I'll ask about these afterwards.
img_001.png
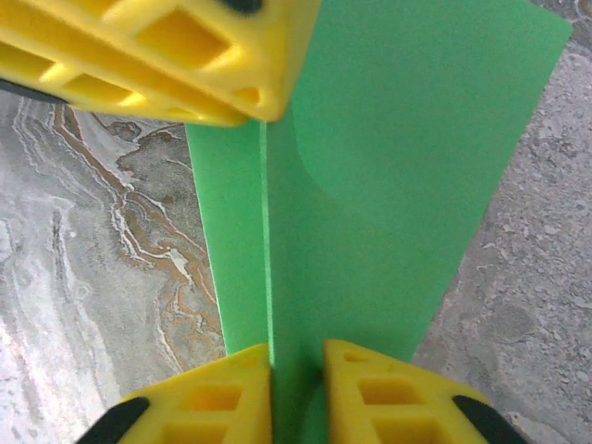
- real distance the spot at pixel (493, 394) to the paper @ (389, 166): 0.070 metres
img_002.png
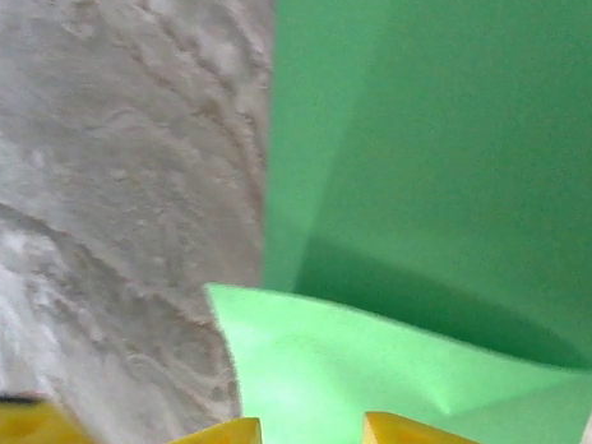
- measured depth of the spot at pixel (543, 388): 0.109 metres
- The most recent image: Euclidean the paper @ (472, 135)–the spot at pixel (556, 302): 0.041 metres
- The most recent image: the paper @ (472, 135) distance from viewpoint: 0.111 metres
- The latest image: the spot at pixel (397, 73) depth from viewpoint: 0.120 metres
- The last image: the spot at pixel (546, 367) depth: 0.106 metres
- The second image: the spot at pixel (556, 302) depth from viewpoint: 0.104 metres
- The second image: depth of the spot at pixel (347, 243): 0.140 metres
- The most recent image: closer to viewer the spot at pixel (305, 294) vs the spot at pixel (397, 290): The spot at pixel (397, 290)
